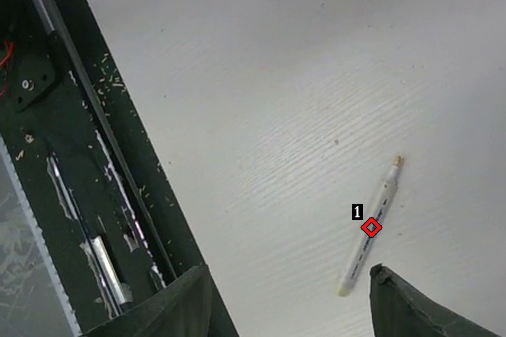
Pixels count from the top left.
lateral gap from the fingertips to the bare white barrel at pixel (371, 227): right: 2 in
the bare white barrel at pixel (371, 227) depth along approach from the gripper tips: 5 in
